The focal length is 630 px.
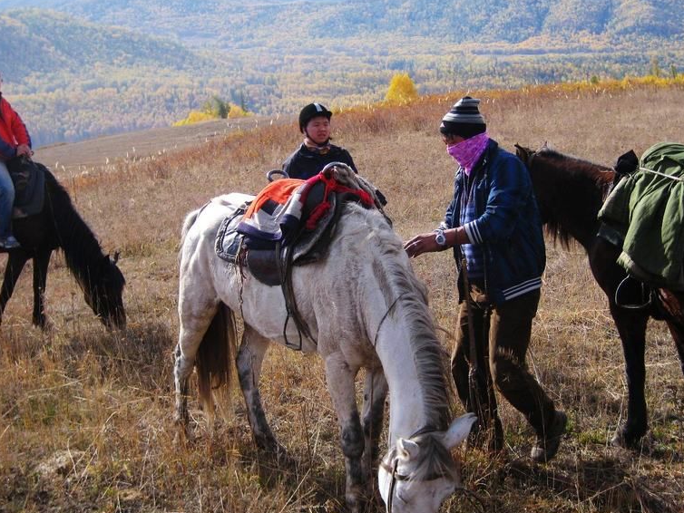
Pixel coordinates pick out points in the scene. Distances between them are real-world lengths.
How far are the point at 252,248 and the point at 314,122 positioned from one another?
4.12ft

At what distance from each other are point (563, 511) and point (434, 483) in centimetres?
120

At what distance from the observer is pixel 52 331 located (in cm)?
672

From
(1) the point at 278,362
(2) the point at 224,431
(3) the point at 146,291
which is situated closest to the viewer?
(2) the point at 224,431

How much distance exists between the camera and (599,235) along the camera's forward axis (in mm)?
3918

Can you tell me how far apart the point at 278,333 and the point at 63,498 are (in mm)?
1511

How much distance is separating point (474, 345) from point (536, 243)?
0.70 m

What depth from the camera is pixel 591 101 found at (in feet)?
60.0

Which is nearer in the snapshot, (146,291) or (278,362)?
(278,362)

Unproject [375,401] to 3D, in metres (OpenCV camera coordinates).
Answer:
(0.18, 0.79, 3.45)

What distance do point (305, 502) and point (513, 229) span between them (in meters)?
1.88

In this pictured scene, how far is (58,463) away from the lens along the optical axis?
3.98 m

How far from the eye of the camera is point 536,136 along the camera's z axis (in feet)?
48.5

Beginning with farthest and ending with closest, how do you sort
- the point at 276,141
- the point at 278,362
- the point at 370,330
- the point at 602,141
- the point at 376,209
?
the point at 276,141 > the point at 602,141 > the point at 278,362 > the point at 376,209 > the point at 370,330

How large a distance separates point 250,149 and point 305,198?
13236 mm

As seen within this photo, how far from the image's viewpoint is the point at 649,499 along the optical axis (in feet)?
10.8

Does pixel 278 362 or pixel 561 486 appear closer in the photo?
pixel 561 486

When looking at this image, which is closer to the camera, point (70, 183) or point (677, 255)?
point (677, 255)

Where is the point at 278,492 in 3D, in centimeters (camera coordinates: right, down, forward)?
(-35, 130, 349)

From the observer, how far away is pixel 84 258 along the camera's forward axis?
684cm

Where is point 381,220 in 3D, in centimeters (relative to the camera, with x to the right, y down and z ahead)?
(21, -19, 337)

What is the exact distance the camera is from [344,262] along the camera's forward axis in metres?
3.23

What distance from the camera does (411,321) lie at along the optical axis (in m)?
2.83
